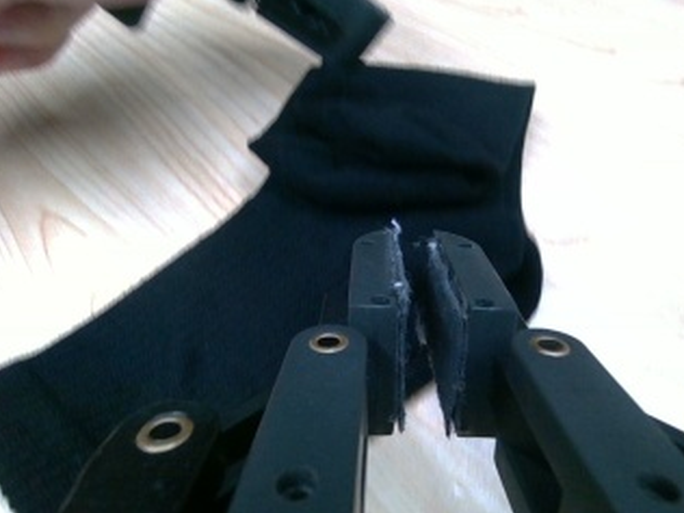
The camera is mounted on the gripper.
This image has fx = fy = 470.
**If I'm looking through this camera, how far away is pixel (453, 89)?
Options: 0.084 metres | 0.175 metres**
0.175 metres

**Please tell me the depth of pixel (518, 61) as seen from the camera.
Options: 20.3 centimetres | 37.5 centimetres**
20.3 centimetres

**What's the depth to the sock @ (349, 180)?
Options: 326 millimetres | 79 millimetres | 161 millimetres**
161 millimetres

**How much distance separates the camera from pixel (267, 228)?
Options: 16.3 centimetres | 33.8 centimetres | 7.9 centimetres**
16.3 centimetres

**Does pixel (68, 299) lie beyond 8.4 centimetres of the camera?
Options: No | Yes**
Yes

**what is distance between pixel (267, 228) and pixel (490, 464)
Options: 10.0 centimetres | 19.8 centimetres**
10.0 centimetres

